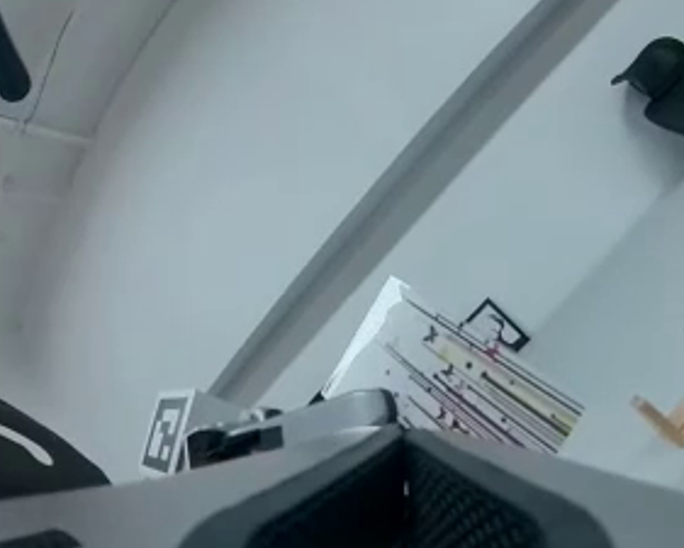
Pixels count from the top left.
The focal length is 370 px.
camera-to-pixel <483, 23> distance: 94.1 centimeters.
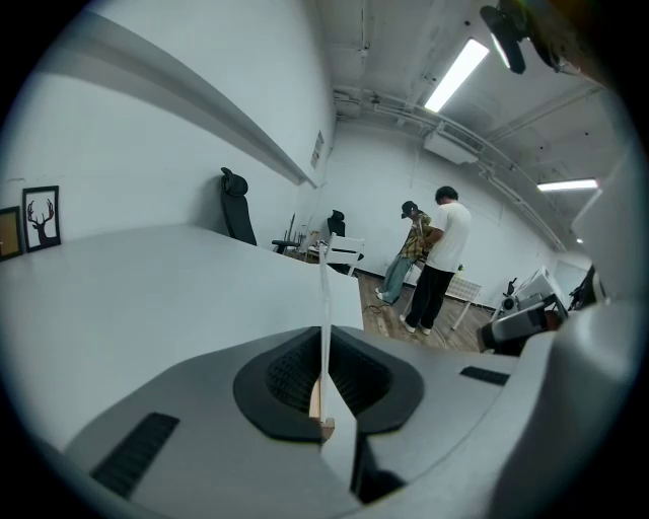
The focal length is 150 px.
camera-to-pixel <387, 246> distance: 277.4 centimeters.
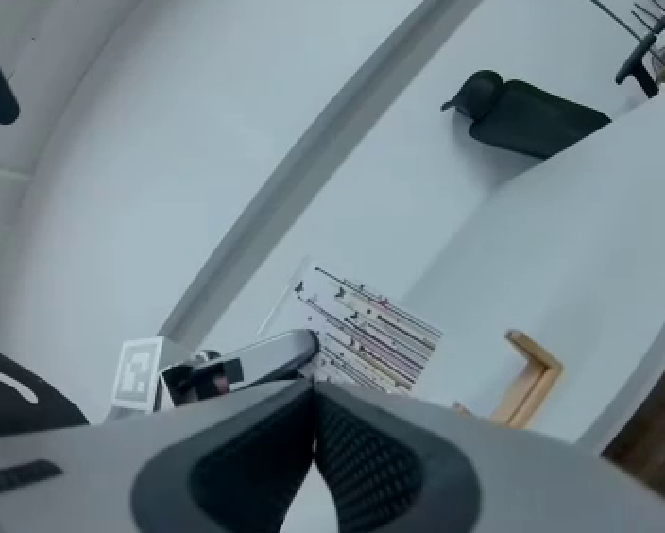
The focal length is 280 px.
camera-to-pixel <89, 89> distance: 115.7 centimeters.
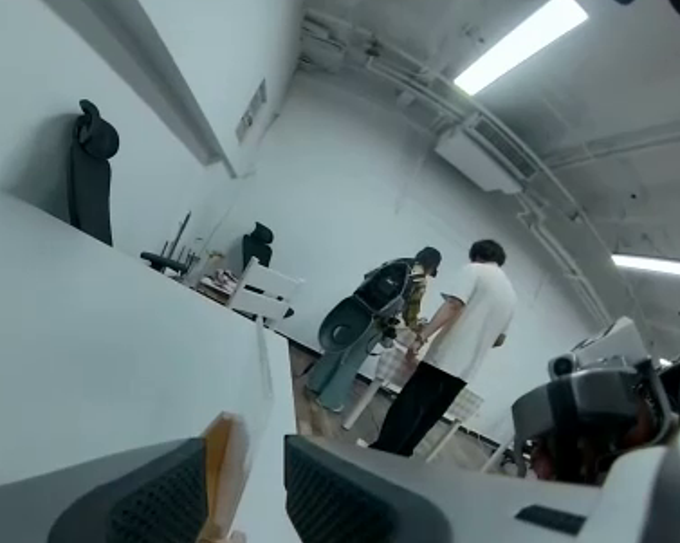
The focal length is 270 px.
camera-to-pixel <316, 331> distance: 300.2 centimeters.
